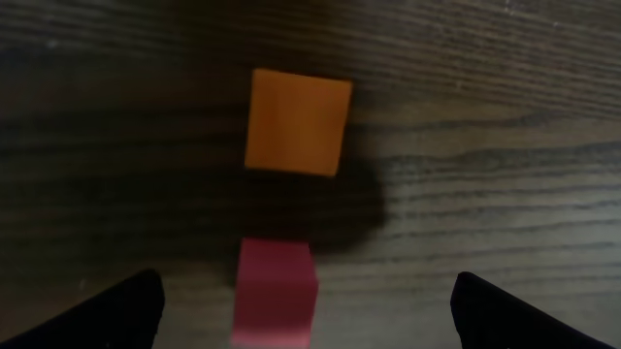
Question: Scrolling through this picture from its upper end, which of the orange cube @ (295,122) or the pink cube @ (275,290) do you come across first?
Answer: the orange cube

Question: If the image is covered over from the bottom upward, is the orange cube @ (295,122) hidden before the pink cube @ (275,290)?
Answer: no

